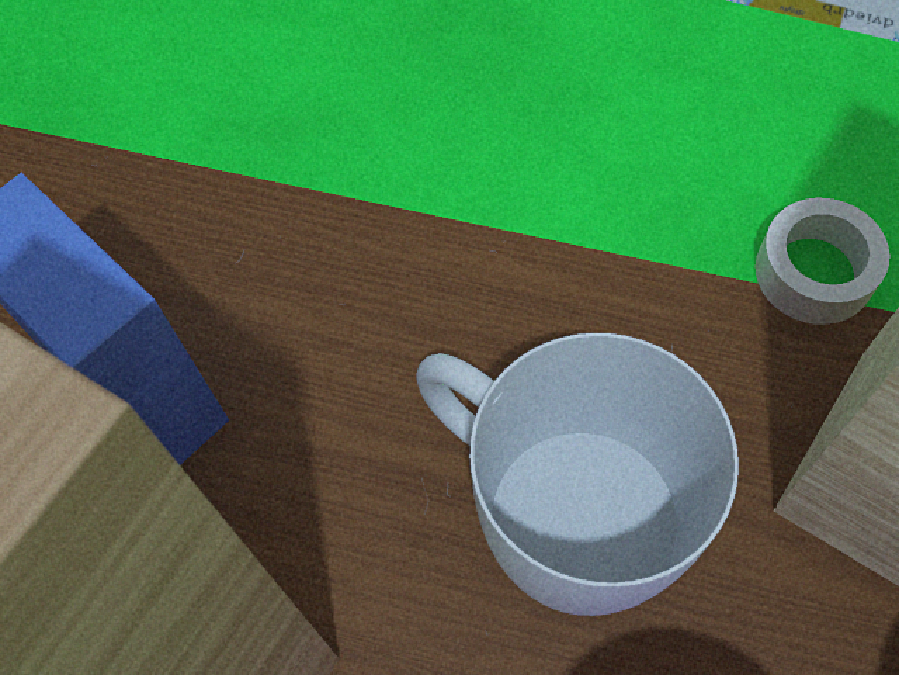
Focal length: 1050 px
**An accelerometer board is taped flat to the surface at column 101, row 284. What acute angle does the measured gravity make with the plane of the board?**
90°

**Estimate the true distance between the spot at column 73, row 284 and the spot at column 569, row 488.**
18.7cm

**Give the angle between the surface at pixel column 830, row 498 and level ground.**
90°

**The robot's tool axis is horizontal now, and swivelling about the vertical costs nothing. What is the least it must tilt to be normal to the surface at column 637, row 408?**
6°

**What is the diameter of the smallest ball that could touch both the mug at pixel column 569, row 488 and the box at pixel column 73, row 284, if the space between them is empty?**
7.6cm

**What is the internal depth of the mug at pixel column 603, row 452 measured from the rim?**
7.3cm

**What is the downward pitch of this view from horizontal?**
64°

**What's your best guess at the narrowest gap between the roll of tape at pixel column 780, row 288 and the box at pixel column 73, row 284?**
21.9cm

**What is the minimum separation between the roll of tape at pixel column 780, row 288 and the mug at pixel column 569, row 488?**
8.3cm

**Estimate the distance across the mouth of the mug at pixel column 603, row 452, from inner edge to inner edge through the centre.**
7.8cm

